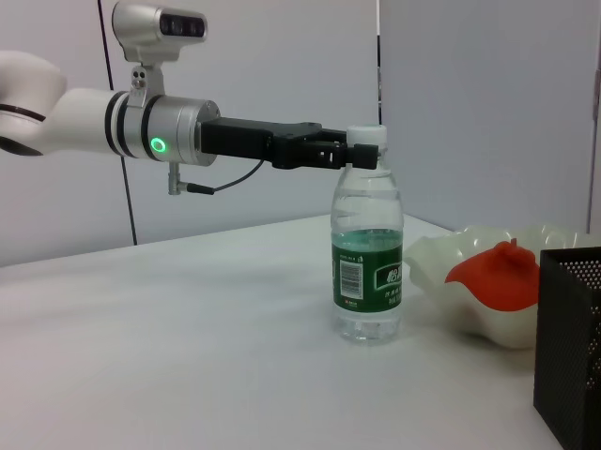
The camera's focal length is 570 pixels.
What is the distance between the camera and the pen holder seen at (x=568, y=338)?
32 cm.
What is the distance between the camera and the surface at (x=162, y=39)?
46 cm.
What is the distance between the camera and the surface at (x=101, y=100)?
51 cm.
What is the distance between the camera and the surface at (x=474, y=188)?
74 cm.
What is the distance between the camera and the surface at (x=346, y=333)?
49 cm.
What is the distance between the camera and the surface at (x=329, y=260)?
71 cm.
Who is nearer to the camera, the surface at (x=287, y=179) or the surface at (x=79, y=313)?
The surface at (x=79, y=313).
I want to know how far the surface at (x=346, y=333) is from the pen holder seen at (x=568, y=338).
20 cm.
